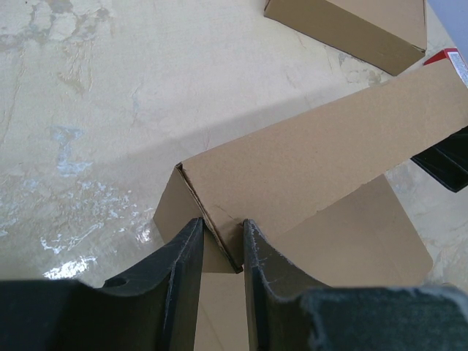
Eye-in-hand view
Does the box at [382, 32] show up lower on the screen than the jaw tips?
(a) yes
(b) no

(b) no

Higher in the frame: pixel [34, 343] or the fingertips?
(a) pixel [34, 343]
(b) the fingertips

(b) the fingertips

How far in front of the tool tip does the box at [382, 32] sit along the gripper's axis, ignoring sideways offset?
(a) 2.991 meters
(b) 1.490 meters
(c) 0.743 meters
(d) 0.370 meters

(d) 0.370 meters

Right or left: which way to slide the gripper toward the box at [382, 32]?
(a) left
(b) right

(b) right

